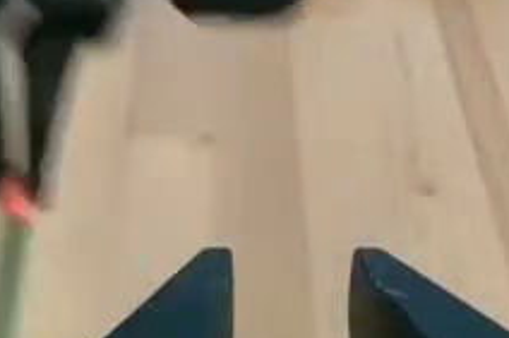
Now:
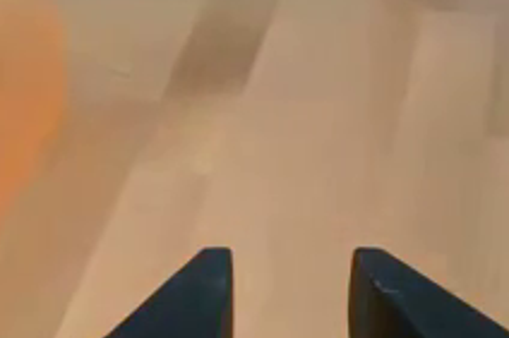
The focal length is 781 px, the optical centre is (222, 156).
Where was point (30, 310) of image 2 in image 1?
out of view
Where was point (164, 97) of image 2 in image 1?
out of view
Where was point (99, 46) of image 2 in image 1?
out of view
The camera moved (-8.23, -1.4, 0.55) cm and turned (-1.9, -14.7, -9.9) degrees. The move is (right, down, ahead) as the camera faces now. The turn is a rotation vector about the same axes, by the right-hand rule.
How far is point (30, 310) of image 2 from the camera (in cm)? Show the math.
Match in image 1: out of view, so can't triangulate
Depth by eye ~ 38.7 cm
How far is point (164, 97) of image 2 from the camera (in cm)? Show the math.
Match in image 1: out of view, so can't triangulate
Depth by eye ~ 47.4 cm
